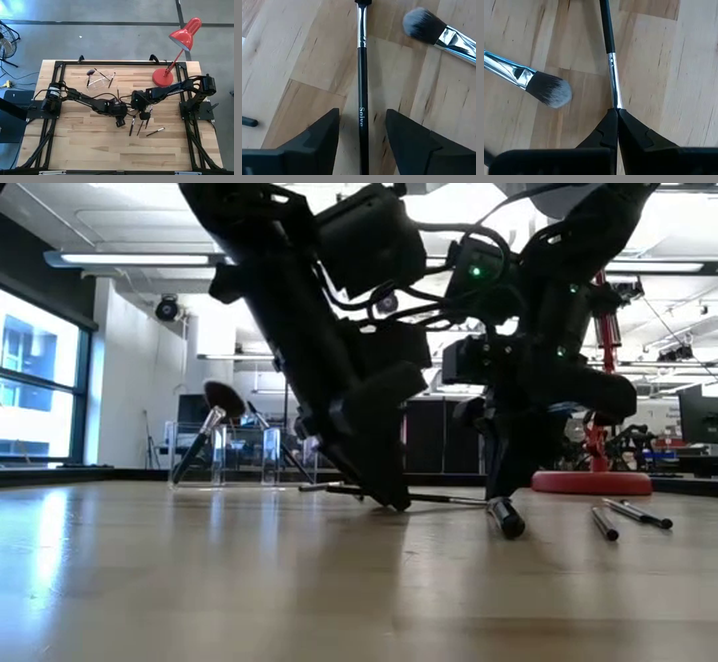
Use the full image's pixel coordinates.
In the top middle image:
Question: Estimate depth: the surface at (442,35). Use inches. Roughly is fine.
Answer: 5 inches.

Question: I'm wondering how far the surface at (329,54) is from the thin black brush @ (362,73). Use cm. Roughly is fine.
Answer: 3 centimetres.

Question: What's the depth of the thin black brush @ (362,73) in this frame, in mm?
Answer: 108 millimetres.

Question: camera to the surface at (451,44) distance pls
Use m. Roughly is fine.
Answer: 0.11 metres.

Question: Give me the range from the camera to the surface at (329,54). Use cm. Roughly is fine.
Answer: 12 centimetres.

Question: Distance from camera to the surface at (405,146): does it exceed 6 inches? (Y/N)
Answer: N.

